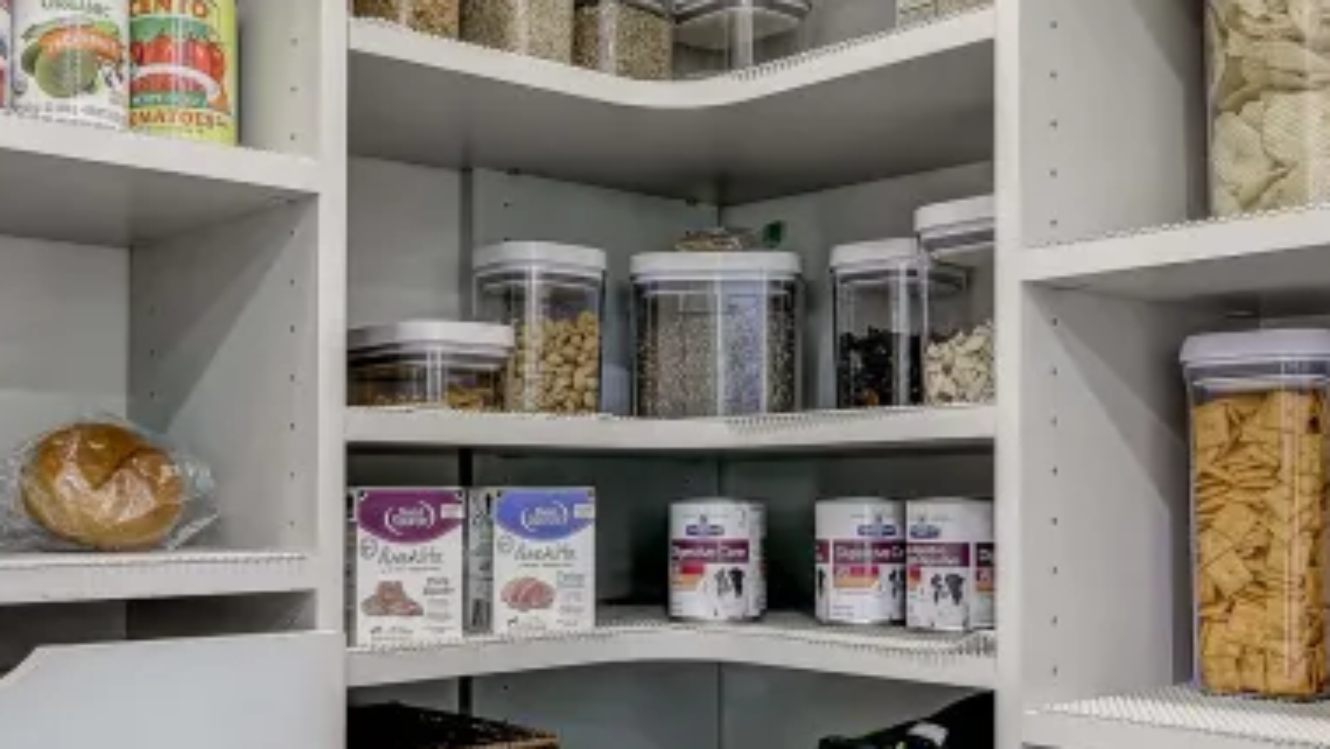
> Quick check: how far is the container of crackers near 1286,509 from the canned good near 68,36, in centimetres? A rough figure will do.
84 cm
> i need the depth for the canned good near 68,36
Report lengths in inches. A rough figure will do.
50 in
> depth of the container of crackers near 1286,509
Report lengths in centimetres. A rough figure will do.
129 cm
